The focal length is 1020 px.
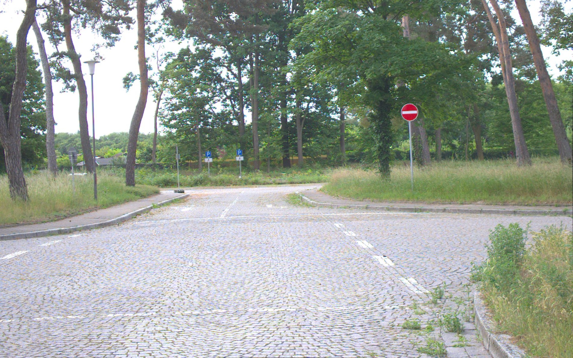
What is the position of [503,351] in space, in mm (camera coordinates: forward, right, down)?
(7794, 1667, 1335)

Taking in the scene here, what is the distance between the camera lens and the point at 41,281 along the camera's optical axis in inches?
548

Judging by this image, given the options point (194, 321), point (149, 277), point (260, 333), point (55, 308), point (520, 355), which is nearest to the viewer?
point (520, 355)

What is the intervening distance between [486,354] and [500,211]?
70.8ft

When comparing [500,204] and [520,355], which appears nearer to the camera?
[520,355]

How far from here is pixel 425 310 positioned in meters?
10.2

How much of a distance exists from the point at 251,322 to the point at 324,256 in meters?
6.37

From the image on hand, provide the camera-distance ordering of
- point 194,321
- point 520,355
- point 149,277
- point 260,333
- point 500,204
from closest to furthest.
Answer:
point 520,355 → point 260,333 → point 194,321 → point 149,277 → point 500,204

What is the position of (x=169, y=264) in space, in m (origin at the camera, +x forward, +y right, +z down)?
(15.51, -1.75, 1.34)

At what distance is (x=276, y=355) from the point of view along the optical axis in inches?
317

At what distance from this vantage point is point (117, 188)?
40.7 metres

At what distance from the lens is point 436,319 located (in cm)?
969

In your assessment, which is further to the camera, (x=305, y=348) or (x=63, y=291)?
(x=63, y=291)

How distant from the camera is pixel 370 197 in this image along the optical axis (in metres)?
37.8

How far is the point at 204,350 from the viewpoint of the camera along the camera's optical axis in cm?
834

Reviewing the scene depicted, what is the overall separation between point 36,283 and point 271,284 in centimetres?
329

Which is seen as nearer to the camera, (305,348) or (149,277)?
(305,348)

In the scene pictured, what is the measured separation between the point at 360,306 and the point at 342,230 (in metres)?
11.8

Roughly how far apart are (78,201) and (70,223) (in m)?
5.87

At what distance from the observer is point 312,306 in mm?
10695

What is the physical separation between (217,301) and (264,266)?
3.66 meters

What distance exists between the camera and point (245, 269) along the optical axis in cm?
1438

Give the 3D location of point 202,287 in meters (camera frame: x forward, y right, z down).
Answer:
(12.44, -1.00, 1.35)
